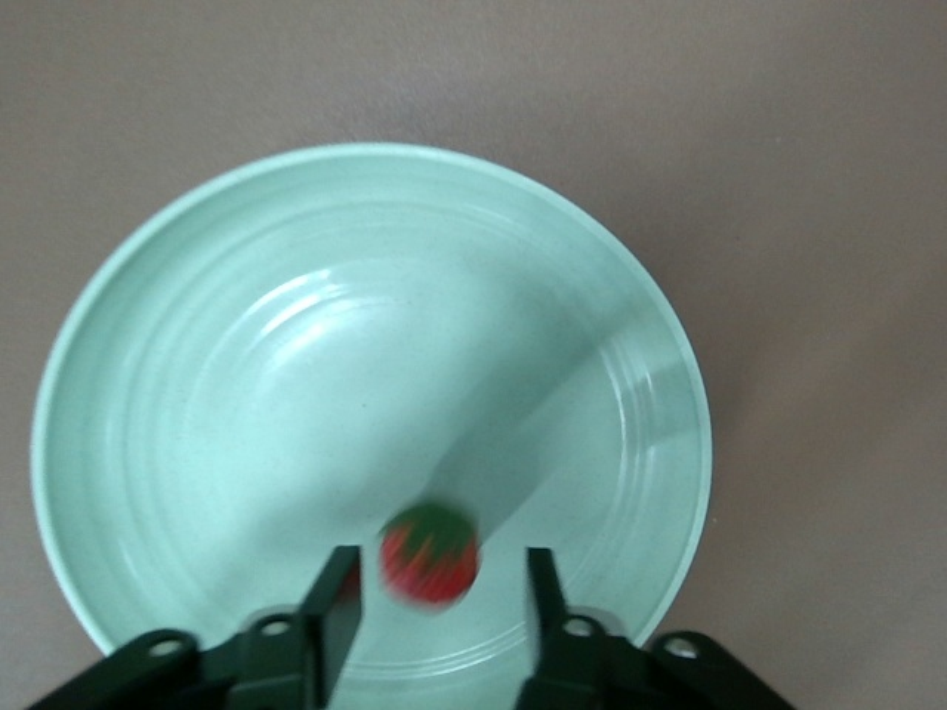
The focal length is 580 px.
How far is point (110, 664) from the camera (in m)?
0.101
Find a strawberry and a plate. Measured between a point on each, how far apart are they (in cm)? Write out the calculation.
Strawberry: at (429, 558), depth ~ 17.1 cm
Plate: at (349, 329), depth ~ 17.9 cm
Gap across the image ~ 7.3 cm
Depth gap = 17.9 - 17.1 = 0.8 cm
Total distance = sqrt(gap across the image**2 + depth gap**2) = sqrt(7.3**2 + 0.8**2) = 7.3 cm
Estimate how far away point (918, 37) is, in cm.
18.1
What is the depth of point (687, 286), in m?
0.190
